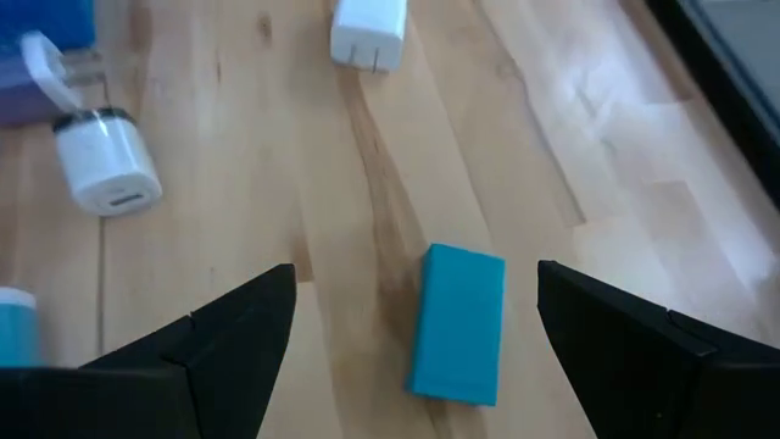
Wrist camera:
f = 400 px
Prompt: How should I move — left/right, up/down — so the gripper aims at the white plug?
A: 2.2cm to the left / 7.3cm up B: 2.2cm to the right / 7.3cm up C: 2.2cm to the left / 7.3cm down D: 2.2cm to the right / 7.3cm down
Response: A

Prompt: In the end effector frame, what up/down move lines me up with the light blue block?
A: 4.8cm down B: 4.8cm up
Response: A

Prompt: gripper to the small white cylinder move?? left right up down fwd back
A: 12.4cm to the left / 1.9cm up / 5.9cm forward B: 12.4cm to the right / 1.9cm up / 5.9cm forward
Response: A

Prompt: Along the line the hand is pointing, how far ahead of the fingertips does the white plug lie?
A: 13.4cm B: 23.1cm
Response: A

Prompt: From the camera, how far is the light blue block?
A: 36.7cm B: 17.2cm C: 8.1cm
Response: B

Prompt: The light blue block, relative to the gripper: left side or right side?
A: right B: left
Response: A

